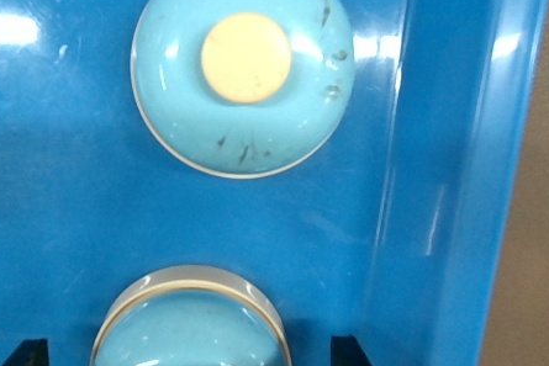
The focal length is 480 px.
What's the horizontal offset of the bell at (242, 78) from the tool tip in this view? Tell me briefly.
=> Approximately 15 mm to the right.
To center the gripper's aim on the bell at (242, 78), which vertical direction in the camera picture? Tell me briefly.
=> Up, in its own frame.
